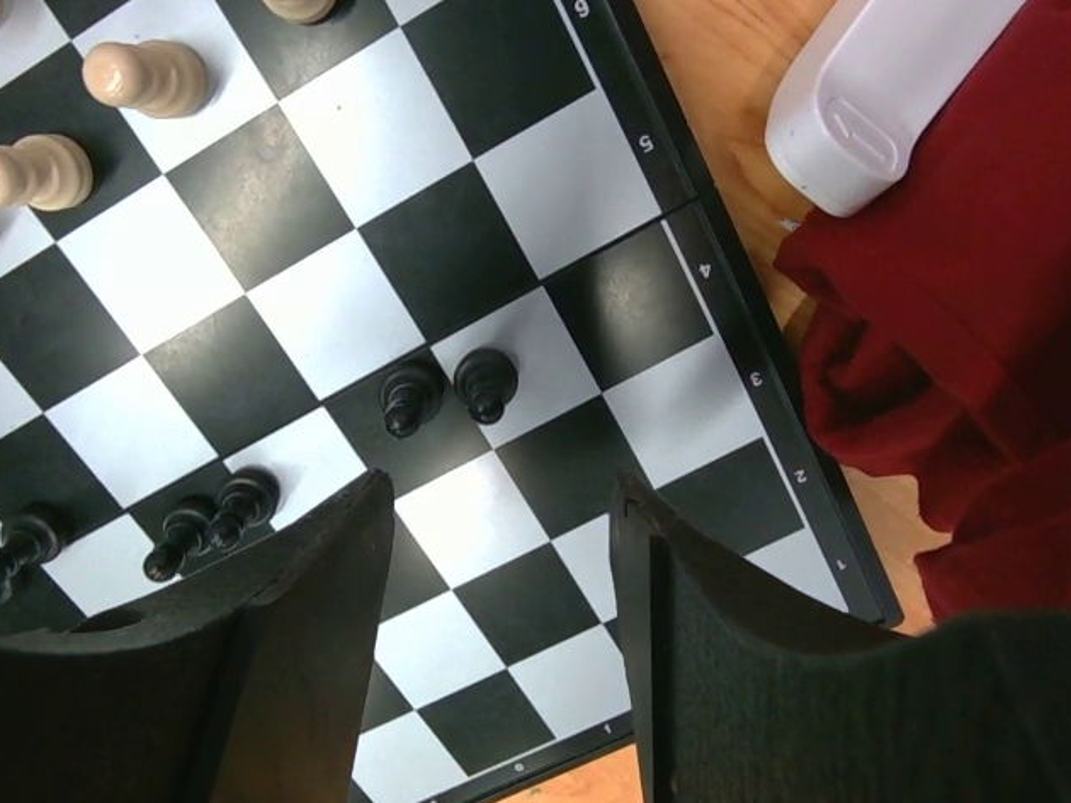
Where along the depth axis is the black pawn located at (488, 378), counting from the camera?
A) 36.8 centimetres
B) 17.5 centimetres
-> B
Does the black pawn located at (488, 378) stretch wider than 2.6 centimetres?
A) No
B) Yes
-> A
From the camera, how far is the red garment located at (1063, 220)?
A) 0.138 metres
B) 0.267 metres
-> A
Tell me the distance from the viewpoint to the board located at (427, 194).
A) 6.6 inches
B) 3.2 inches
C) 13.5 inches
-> A
